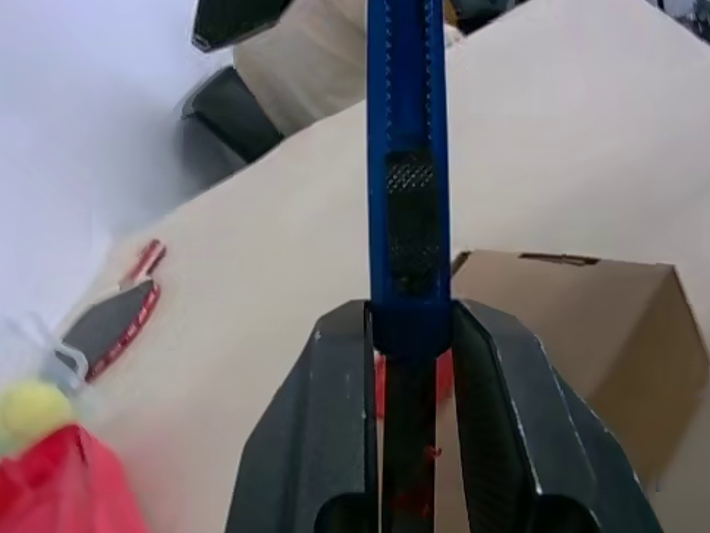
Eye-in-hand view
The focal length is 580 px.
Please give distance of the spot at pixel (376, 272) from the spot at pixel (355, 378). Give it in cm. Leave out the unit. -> 3.1
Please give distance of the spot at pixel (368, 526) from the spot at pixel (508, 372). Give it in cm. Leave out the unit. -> 2.5
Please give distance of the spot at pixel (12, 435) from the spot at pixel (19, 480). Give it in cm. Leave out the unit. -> 8.3
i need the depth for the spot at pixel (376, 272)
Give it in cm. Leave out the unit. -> 9.9
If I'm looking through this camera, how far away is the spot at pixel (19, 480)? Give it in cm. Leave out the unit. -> 39.1
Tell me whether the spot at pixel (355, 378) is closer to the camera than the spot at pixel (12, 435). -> yes
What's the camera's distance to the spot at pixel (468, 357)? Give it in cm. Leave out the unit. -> 8.7
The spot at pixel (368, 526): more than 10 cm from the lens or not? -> no
